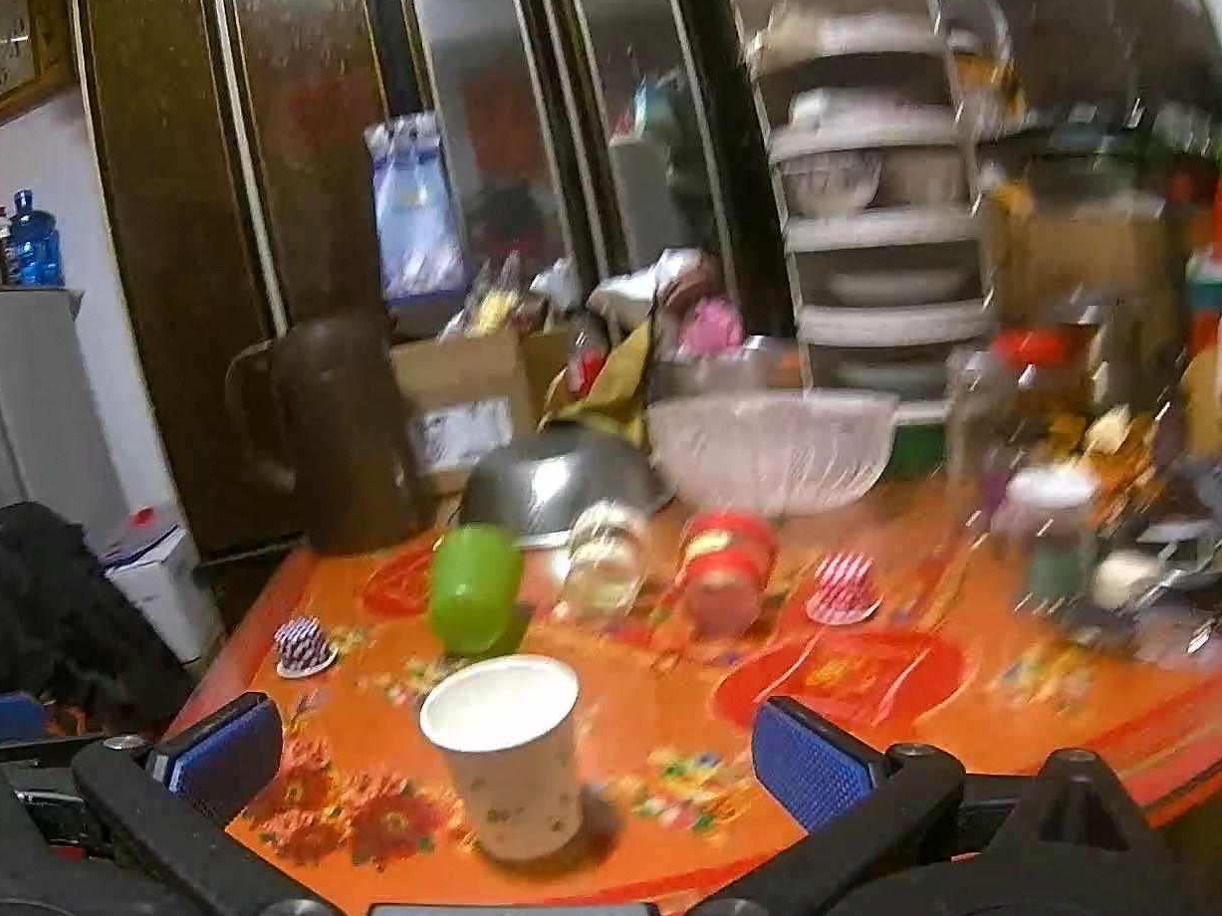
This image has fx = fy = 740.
In terms of real-world dimensions, which object is larger, the dark brown jug or the white paper cup?

the dark brown jug

To be at the white paper cup, must the dark brown jug go farther from the camera or closer to it?

closer

Picture-wise, does getting the dark brown jug to the white paper cup require moving it down or up?

down

To place the dark brown jug at the horizontal centre of the image, should we move it left or right?

right

